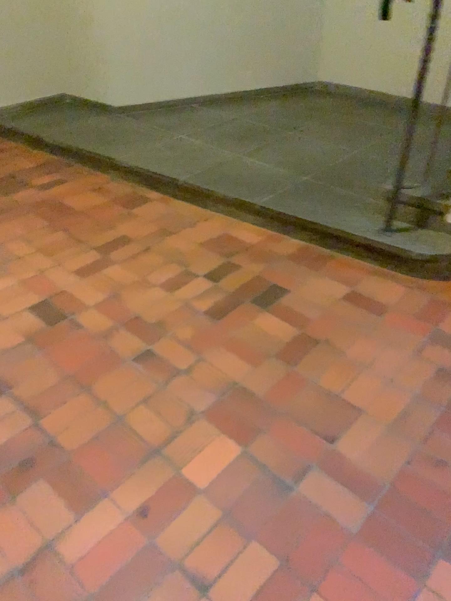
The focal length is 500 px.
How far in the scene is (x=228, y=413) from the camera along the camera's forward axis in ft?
5.78

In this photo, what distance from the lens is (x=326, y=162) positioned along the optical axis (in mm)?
3217

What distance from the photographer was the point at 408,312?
2205 mm

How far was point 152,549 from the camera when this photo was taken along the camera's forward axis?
1369mm

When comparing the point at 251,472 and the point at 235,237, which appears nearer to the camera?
the point at 251,472

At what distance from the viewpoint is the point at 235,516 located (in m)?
1.45

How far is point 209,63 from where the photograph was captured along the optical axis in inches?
161

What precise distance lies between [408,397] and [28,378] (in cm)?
143

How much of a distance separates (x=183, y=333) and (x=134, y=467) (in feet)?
2.17

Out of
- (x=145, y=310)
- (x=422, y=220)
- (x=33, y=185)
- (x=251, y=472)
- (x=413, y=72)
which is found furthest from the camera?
(x=413, y=72)

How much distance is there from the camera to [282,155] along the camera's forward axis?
3.31 m

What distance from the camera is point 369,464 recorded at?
62.6 inches

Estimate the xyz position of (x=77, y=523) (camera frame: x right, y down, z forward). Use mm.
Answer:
(-423, 661, 1432)

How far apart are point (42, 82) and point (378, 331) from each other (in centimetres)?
350

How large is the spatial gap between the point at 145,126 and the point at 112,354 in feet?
7.72

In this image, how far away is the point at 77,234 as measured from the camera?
2.78m

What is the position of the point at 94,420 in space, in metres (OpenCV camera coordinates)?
(-0.45, 0.44, 1.73)

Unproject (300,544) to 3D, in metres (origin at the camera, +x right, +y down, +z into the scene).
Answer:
(0.21, 0.70, 1.38)

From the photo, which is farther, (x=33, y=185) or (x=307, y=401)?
(x=33, y=185)

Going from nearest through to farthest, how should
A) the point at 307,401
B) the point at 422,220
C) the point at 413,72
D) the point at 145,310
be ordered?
the point at 307,401
the point at 145,310
the point at 422,220
the point at 413,72

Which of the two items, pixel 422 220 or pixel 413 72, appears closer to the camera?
pixel 422 220

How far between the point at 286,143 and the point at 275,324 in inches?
71.4

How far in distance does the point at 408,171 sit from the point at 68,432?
7.41 feet
